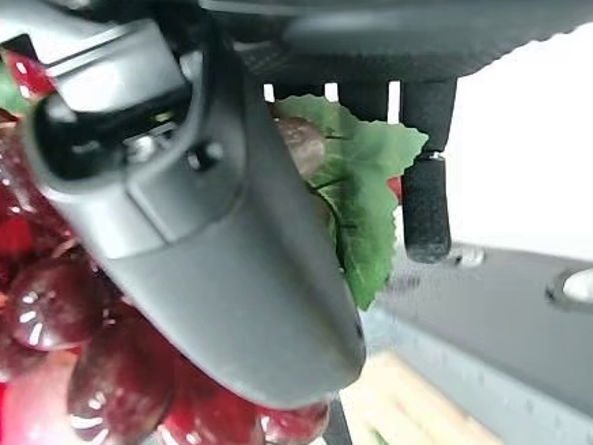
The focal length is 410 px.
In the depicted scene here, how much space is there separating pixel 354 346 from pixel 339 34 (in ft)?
0.201

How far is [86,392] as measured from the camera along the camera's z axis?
3.37 inches

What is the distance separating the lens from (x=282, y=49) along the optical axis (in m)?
0.061

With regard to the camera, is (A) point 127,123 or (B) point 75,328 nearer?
(A) point 127,123

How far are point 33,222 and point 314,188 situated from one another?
0.069 meters

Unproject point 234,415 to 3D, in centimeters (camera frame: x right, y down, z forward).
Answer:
(-1.5, 4.6, 9.9)

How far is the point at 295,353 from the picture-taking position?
75mm

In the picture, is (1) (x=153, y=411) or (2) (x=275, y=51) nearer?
(2) (x=275, y=51)

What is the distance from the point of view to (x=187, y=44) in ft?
0.171

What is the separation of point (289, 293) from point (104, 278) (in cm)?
5.0

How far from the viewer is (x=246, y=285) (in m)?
0.062

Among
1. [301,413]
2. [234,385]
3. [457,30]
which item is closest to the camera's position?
[457,30]

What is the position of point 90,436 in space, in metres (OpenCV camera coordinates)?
(-0.042, 0.043, 0.086)

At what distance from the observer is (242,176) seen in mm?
54

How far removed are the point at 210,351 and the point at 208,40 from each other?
0.048 metres

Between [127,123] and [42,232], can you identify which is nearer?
[127,123]

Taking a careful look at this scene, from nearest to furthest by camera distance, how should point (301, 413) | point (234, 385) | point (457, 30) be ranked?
point (457, 30)
point (234, 385)
point (301, 413)

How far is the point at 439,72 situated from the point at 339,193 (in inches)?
1.73

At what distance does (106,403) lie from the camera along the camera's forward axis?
0.275 ft

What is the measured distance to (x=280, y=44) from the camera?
0.060m

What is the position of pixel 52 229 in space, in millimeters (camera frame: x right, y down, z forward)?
(-57, 1, 97)

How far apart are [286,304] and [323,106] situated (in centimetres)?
6.8

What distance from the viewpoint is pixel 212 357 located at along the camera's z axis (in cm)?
7.0
